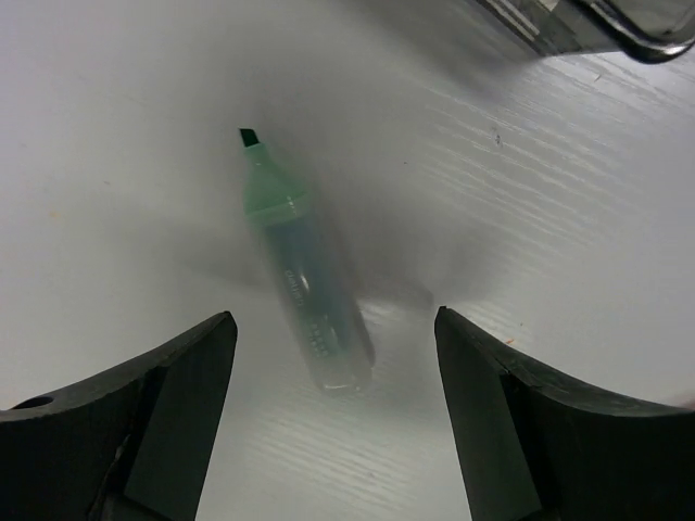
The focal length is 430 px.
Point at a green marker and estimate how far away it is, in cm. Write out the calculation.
Location: (324, 315)
Endpoints: (248, 129), (354, 390)
Apparent size = sqrt((354 - 248)^2 + (390 - 129)^2) = 282 px
Real size ≈ 11.3 cm
Distance from the camera = focal length * real size / apparent size = 430 * 11.3 / 282 = 17.2 cm
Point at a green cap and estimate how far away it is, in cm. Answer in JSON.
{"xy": [276, 198], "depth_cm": 14.4}
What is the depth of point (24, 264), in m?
0.182
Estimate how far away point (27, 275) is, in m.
0.185
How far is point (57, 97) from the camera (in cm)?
15.1
